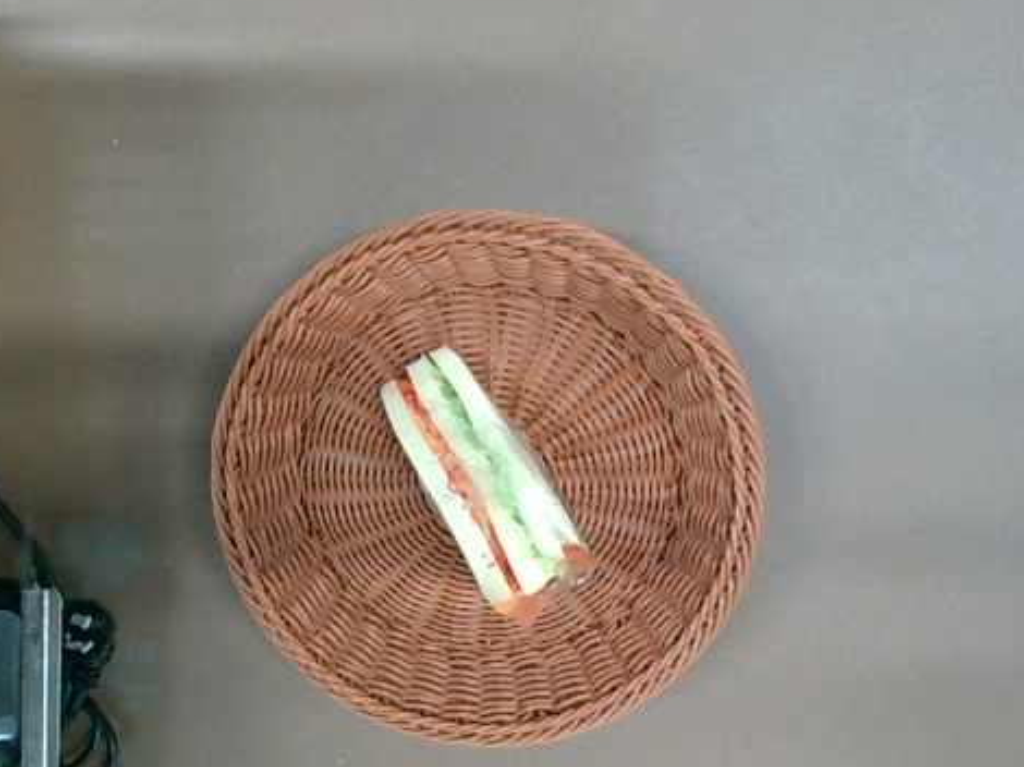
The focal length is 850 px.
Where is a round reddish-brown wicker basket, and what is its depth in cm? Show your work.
Position in the image: (297, 598)
Endpoints: (212, 478), (765, 478)
Apparent size = 765 - 212 = 553 px
True size: about 29.2 cm
Distance from the camera = focal length * true size / apparent size = 850 * 29.2 / 553 = 44.9 cm
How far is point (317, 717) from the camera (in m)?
0.554
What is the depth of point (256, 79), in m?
0.451
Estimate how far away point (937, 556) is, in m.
0.496
